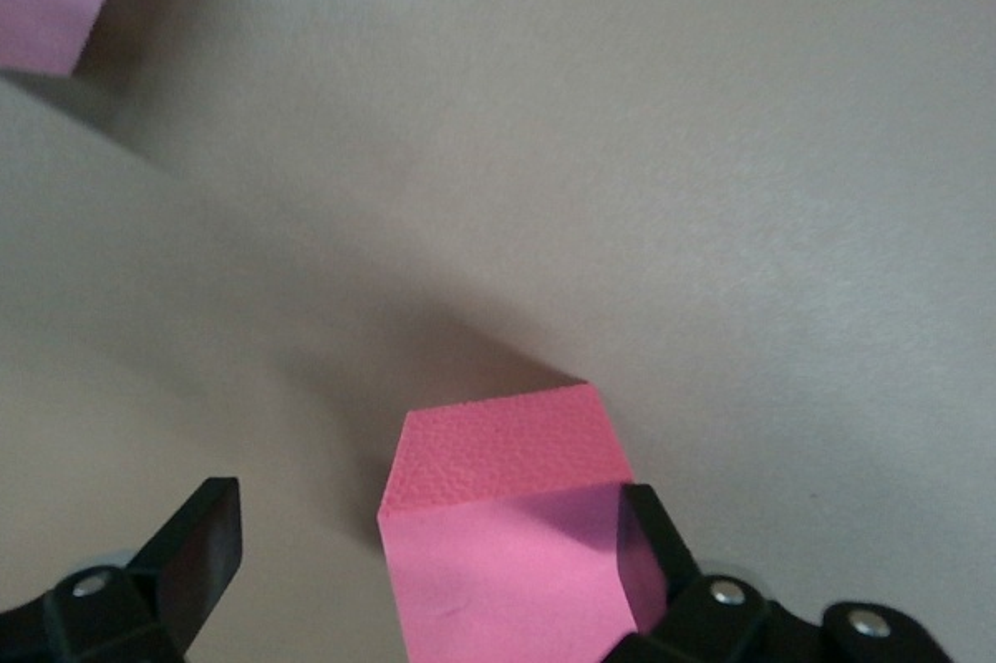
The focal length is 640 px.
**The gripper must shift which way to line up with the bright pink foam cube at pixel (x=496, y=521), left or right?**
right

